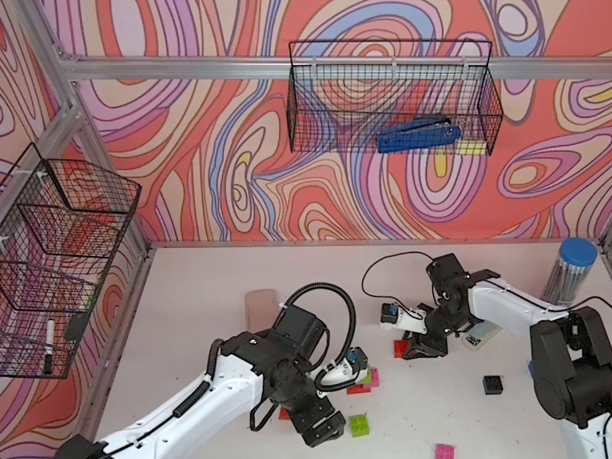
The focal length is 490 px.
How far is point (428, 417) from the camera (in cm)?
93.3
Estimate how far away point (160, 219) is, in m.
1.204
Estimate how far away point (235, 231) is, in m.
1.235
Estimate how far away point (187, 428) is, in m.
0.486
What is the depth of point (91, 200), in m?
1.007
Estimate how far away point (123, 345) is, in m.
1.047
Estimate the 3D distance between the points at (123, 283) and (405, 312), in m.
0.715
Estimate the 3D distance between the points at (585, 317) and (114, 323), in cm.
98.9
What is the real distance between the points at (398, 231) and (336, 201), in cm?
18.3
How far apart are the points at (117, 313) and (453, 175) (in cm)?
84.8
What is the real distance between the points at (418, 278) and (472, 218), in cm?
37.4
